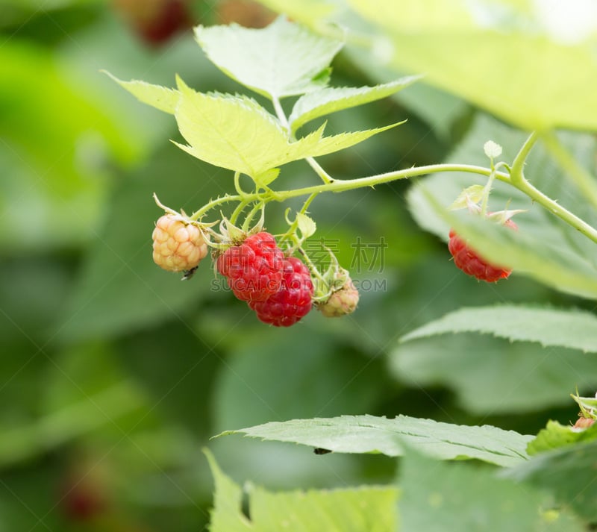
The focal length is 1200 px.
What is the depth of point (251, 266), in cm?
32.2
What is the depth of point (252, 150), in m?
0.29
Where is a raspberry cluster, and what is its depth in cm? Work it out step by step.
Pixel: (268, 280)
Endpoints: (230, 246), (305, 315)
Size in pixels = √((305 - 230)² + (315 - 246)²) = 102 px
True size ≈ 2.8 cm
Distance from the camera = focal length × true size / size in pixels = 1200 × 2.8 / 102 = 32.9 cm
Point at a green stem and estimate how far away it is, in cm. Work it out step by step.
Pixel: (388, 177)
Endpoints: (274, 193), (504, 173)
Size in pixels = √((504 - 274)² + (193 - 173)²) = 231 px
True size ≈ 5.7 cm
Distance from the camera = focal length × true size / size in pixels = 1200 × 5.7 / 231 = 29.6 cm
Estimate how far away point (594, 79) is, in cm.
21.9
